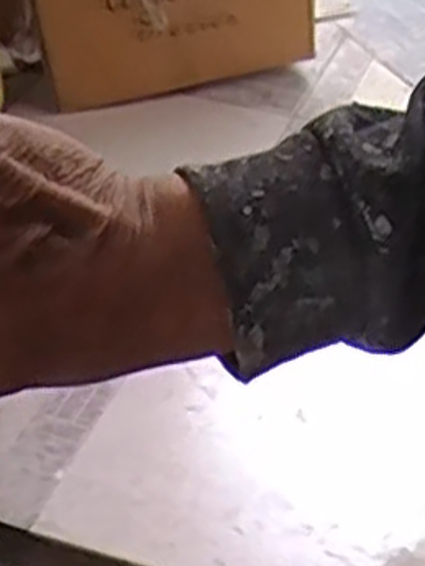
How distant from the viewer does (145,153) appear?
159.5 cm

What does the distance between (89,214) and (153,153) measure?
1324 millimetres

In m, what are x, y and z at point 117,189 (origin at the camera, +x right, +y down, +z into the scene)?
(-0.028, -0.027, 0.296)

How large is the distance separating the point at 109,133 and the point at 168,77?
129 millimetres

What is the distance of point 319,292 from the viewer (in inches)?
11.70

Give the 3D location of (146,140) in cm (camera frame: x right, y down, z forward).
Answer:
(-10.2, -22.5, 159.6)

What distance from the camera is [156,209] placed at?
0.291 m

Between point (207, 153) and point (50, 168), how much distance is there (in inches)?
51.86

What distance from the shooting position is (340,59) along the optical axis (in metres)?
1.747

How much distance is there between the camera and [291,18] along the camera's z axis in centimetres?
160.0

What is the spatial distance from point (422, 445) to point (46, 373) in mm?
794

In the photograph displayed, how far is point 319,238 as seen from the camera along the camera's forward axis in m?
0.294

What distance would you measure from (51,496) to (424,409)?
396mm

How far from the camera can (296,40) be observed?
1.626 meters

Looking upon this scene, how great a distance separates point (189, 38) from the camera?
1.537 meters

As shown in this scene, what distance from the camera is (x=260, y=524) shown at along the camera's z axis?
951mm

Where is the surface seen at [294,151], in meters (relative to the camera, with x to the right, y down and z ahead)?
(0.025, -0.039, 0.300)

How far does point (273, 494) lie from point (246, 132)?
732 mm
